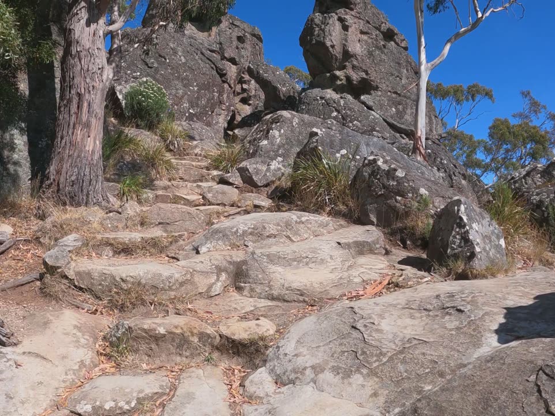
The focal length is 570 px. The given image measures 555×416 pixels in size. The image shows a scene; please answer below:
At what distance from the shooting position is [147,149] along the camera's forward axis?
34.5ft

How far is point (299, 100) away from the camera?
14.5 m

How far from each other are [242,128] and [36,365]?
36.5ft

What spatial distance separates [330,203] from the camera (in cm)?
844

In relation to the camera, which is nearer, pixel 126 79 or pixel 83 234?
pixel 83 234

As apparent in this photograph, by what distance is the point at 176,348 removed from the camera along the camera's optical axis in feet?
15.2

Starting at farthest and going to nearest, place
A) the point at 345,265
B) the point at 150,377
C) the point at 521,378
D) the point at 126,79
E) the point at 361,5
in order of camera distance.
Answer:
1. the point at 361,5
2. the point at 126,79
3. the point at 345,265
4. the point at 150,377
5. the point at 521,378

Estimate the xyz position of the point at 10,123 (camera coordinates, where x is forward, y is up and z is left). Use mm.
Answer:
(8155, 1200, 3776)

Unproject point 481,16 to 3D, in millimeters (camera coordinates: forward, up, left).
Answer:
(12811, 4379, -4657)

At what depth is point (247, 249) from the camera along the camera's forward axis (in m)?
6.60

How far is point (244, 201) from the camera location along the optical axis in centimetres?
916

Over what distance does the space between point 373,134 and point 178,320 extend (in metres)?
9.35

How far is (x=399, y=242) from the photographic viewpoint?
740cm

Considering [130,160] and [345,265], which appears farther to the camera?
[130,160]

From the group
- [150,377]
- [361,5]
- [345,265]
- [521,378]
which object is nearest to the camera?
[521,378]

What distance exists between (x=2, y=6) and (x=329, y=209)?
15.8ft

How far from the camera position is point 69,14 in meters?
7.82

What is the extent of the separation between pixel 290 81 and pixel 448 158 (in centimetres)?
702

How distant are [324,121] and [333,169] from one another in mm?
3137

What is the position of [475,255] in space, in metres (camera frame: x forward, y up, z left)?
(5.97, -0.51, -2.11)

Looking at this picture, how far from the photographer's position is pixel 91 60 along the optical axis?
7.83 m

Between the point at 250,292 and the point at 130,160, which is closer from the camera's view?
the point at 250,292

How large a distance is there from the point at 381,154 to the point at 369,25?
8769 mm
